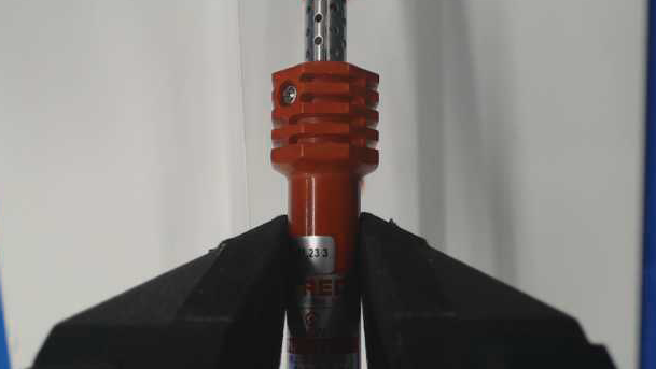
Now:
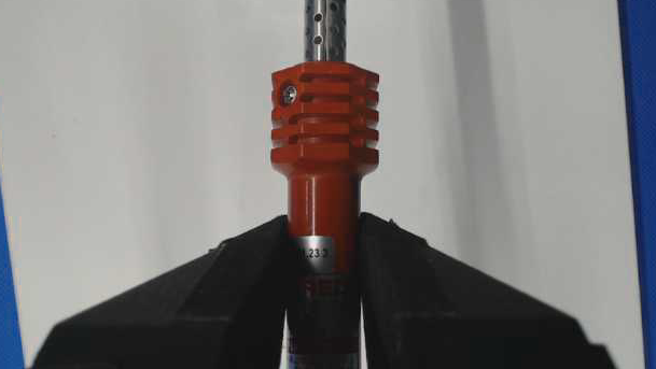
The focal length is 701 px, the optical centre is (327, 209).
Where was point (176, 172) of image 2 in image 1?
out of view
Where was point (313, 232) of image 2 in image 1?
moved
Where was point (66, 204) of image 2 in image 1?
out of view
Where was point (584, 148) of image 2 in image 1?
out of view
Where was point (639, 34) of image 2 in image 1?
out of view
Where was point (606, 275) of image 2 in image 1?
out of view
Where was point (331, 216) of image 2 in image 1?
moved
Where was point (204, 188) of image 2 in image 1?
out of view
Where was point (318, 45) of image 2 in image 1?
moved
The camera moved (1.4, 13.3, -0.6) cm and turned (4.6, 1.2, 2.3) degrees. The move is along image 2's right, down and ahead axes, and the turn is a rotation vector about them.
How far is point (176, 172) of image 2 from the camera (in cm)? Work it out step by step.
In image 1: out of view, so can't triangulate
Depth ≈ 25.9 cm
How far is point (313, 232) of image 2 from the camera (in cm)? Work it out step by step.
In image 1: it moved, so can't triangulate
Depth ≈ 14.9 cm
